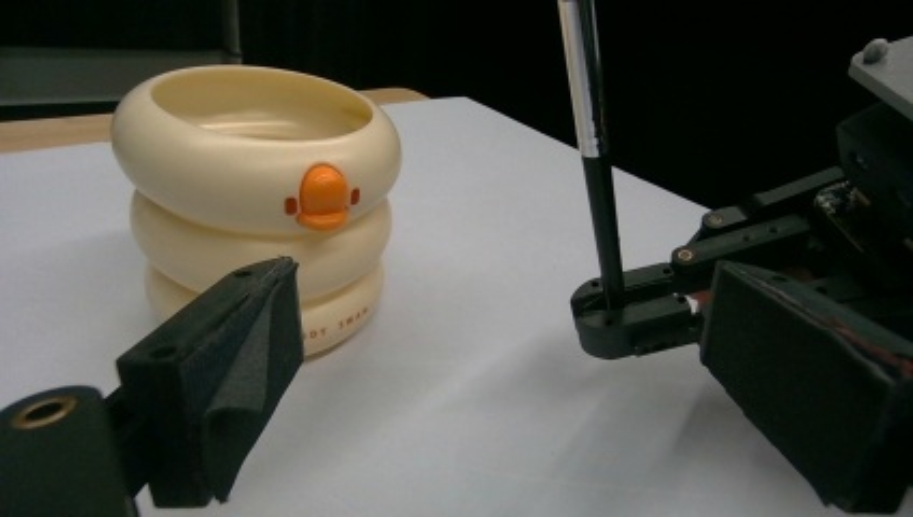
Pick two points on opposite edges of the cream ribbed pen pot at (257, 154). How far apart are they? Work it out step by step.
Physical size ≈ 9.1 cm
Opposite edges: (137, 186), (390, 227)
Size in the image = √((390 - 137)² + (227 - 186)²) = 256 px
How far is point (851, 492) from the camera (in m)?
0.06
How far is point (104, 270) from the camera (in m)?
0.23
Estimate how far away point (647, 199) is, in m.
0.44
